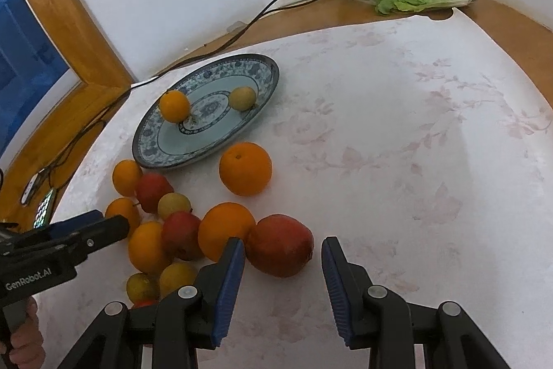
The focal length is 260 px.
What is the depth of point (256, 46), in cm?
34.0
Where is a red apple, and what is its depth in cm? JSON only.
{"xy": [280, 246], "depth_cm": 11.7}
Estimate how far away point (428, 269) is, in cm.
11.0
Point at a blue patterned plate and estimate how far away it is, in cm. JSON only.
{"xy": [148, 153], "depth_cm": 23.1}
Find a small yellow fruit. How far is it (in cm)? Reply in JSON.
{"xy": [243, 98], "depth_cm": 21.4}
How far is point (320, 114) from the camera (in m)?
0.201
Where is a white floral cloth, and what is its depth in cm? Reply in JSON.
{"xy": [428, 149], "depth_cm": 14.8}
